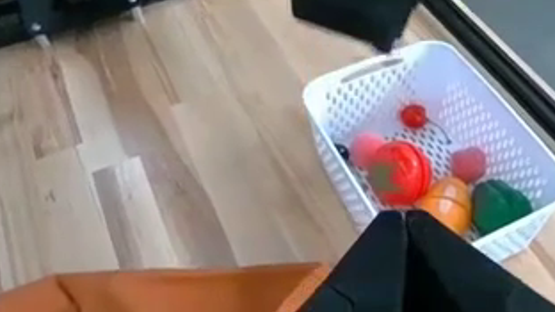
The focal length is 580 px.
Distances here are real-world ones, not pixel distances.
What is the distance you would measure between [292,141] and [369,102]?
0.08 metres

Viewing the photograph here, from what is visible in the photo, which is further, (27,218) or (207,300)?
(27,218)

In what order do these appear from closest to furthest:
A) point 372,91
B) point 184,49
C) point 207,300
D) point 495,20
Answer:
1. point 207,300
2. point 372,91
3. point 184,49
4. point 495,20

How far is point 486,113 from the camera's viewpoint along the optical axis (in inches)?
18.78

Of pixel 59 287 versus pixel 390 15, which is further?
pixel 59 287

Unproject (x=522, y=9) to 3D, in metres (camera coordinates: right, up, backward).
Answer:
(0.869, 0.518, -1.948)

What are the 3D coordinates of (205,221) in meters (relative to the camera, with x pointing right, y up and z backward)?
(-0.059, -0.056, -0.512)

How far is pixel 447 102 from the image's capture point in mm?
524

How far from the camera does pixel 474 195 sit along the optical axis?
47.0 cm

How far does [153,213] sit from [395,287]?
0.47m

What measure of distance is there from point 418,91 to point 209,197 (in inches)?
8.51

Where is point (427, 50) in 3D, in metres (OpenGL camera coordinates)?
(0.136, 0.095, -0.507)

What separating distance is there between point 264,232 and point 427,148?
17.0cm

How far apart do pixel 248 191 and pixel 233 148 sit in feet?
0.17

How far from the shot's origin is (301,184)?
52.7 cm

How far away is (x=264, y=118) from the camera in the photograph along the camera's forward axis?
0.58 m

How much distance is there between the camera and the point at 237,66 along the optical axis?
0.63 meters

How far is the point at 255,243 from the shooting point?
495mm

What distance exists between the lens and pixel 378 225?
0.324 ft

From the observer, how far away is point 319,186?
52.5cm

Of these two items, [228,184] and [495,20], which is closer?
[228,184]

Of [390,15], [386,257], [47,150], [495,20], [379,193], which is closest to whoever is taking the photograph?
[386,257]
